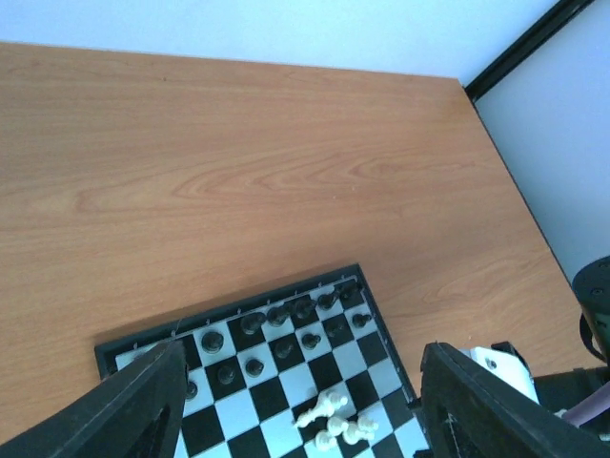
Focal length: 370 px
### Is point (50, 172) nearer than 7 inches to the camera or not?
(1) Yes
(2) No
(2) No

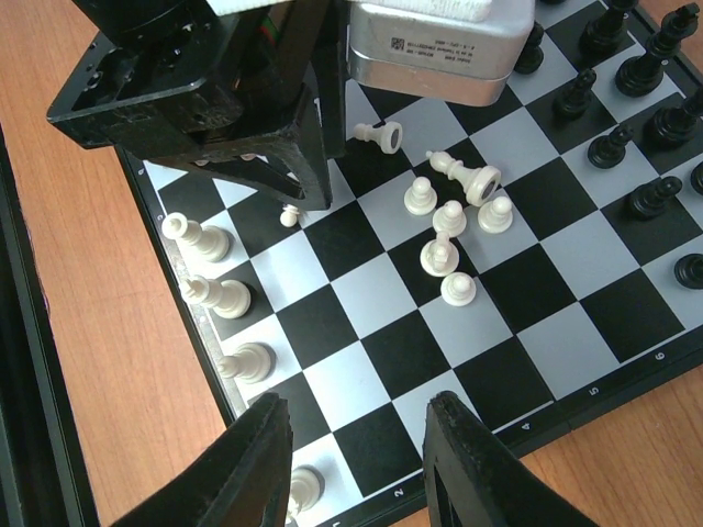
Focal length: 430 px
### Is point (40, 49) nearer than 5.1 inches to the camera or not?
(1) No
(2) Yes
(1) No

